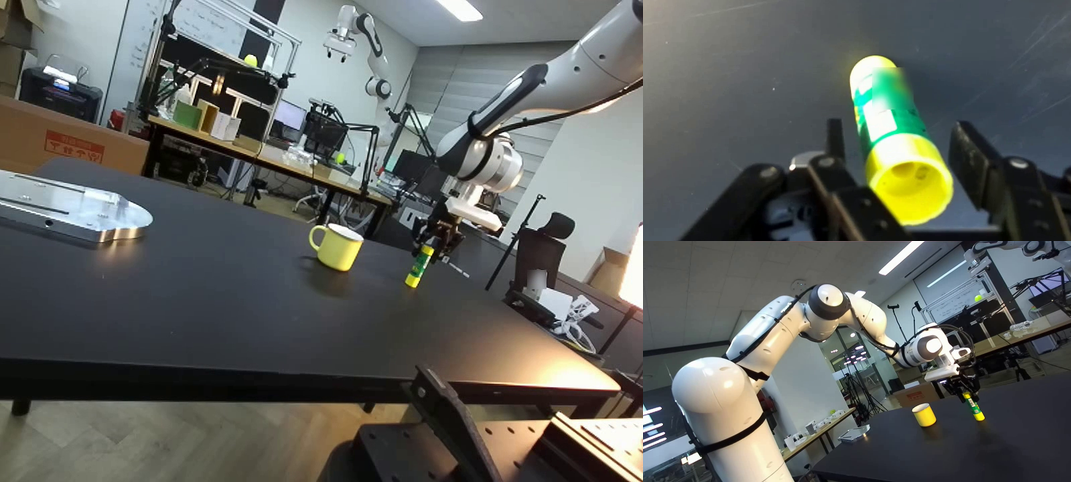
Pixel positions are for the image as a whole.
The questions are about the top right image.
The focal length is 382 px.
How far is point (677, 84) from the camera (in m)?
0.243
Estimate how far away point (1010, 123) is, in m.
0.255
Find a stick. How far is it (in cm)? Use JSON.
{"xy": [899, 148], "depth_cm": 13.8}
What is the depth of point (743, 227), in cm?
9.5
